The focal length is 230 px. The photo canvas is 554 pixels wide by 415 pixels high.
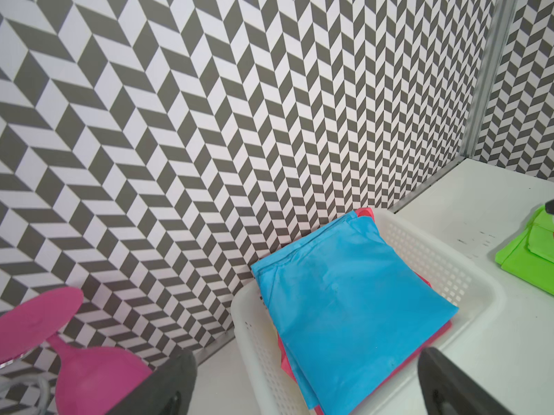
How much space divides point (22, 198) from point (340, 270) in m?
0.42

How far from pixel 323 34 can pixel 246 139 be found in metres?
0.19

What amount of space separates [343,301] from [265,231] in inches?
7.27

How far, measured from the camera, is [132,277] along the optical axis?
357 millimetres

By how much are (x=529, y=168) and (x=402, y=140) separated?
0.39 m

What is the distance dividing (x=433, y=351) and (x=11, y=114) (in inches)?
14.40

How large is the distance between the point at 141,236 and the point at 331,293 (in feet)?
0.97

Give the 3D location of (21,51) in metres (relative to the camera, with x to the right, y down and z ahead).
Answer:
(-0.227, -0.130, 0.215)

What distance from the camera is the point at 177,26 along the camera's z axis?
0.867ft

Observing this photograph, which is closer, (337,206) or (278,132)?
(278,132)

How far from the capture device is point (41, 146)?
0.25 metres

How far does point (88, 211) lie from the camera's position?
29.6 cm

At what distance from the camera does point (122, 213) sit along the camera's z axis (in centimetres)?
31.6

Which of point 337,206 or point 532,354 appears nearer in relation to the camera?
point 532,354

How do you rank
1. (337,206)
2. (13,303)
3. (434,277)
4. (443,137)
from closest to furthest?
(13,303), (434,277), (337,206), (443,137)

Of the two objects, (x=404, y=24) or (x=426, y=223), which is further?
(x=426, y=223)

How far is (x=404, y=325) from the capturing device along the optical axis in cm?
31.2

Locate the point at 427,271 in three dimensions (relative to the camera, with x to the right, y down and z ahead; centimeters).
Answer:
(27.4, 10.9, 41.3)

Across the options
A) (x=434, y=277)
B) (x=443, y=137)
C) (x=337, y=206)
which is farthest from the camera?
(x=443, y=137)

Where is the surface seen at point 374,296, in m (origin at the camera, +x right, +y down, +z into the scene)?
(0.149, 0.127, 0.349)

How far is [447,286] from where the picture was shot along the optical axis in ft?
1.25

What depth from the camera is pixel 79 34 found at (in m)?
0.23

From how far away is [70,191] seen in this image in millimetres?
277
